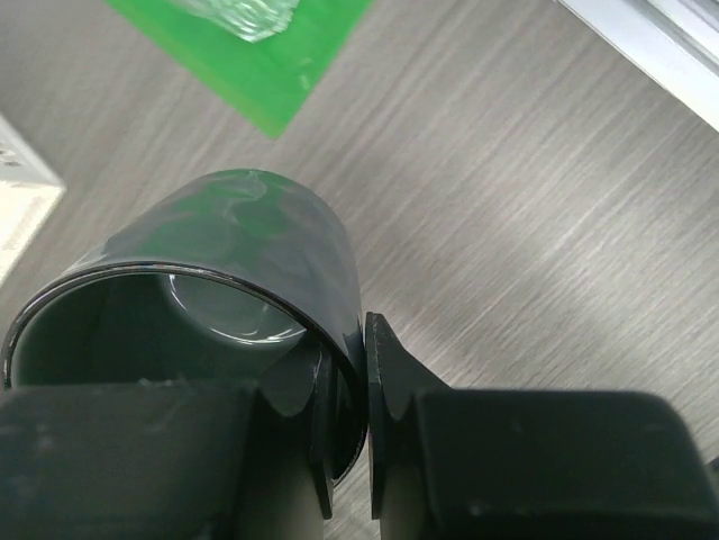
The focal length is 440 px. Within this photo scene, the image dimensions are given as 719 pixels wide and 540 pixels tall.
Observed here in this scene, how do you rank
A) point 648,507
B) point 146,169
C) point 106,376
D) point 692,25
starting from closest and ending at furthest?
point 648,507 < point 106,376 < point 692,25 < point 146,169

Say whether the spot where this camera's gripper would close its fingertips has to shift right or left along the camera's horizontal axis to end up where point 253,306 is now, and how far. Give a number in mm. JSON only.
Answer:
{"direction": "left", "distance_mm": 41}

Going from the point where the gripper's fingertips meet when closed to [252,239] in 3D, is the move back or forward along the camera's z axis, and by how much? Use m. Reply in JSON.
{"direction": "back", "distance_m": 0.033}

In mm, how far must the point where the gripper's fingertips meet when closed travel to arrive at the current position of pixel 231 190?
61

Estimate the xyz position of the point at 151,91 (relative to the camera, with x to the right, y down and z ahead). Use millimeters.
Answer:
(-156, -132, 324)

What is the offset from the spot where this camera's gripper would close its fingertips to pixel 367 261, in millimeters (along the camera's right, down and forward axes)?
(7, -23, 146)

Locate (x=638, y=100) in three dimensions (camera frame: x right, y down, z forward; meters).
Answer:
(0.157, -0.096, 0.247)

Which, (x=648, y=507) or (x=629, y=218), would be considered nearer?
(x=648, y=507)

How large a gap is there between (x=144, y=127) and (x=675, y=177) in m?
0.35

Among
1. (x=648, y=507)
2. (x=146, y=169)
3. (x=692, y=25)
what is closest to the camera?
(x=648, y=507)

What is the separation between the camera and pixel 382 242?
29.2 centimetres

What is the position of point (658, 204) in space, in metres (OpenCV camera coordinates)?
(0.170, -0.037, 0.249)

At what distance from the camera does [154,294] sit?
16.3 cm

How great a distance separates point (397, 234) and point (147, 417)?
0.26 m

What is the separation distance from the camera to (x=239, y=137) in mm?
310

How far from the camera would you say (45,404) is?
3.4cm

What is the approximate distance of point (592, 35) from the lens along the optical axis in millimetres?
249

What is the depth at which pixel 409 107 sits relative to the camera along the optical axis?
0.913ft

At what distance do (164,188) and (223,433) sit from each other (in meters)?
0.33

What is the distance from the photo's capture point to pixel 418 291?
28.9cm

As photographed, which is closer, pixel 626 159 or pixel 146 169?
pixel 626 159

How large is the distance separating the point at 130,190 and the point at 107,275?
0.28 m

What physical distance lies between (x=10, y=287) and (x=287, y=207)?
0.36 m

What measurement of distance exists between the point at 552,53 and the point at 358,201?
0.14 metres

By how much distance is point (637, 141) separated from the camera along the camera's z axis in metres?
0.25

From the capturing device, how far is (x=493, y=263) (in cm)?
27.5
